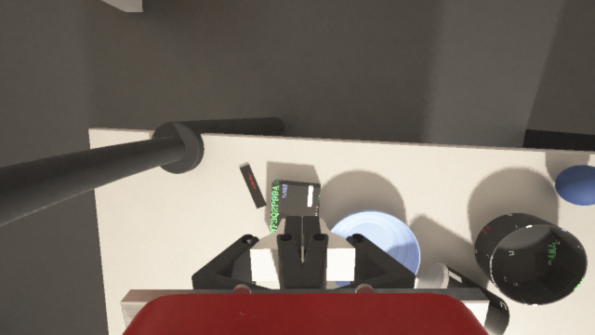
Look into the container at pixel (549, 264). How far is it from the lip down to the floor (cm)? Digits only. 5.1
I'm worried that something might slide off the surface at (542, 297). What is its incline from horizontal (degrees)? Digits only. 89
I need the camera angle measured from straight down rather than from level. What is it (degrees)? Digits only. 13
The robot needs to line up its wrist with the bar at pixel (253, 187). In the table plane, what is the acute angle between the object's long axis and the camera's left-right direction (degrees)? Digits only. 68
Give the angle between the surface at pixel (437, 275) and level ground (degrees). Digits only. 90
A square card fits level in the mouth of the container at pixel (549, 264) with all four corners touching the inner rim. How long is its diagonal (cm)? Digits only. 12.0
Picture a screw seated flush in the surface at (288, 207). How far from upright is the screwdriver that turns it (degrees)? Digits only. 0
